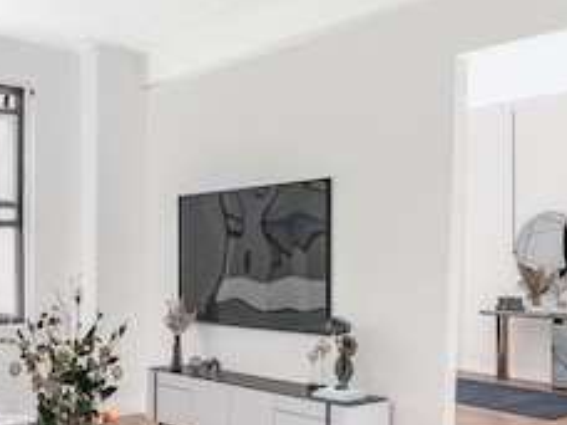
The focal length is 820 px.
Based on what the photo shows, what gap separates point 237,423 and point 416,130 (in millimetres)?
2194

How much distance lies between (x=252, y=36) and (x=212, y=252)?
158 centimetres

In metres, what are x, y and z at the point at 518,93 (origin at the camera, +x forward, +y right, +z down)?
(8.96, 2.52, -1.26)

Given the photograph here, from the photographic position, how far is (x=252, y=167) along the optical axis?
5.88 m

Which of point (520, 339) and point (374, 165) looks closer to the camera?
point (374, 165)

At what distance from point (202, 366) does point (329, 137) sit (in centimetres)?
191

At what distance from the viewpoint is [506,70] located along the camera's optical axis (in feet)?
28.1

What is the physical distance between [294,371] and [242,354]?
560 mm

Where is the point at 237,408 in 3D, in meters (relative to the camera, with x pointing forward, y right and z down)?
(5.27, -0.30, 1.29)

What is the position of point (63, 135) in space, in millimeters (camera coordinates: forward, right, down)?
(6773, -1802, -616)

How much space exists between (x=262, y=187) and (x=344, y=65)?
1021 millimetres

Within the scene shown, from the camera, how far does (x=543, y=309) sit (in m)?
8.30

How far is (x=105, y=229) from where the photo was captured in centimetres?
662

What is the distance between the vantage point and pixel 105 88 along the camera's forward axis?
670cm

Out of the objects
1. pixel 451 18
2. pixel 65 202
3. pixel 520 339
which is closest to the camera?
pixel 451 18

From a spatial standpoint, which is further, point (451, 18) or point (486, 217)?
point (486, 217)

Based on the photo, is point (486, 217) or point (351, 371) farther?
point (486, 217)

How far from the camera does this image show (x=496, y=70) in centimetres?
862

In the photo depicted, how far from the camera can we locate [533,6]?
422 centimetres

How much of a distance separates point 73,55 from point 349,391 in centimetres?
376

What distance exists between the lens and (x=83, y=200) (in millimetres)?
6773

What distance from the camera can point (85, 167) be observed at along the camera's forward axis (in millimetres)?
6770

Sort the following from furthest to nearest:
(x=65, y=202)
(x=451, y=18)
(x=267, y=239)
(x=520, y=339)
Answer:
(x=520, y=339), (x=65, y=202), (x=267, y=239), (x=451, y=18)
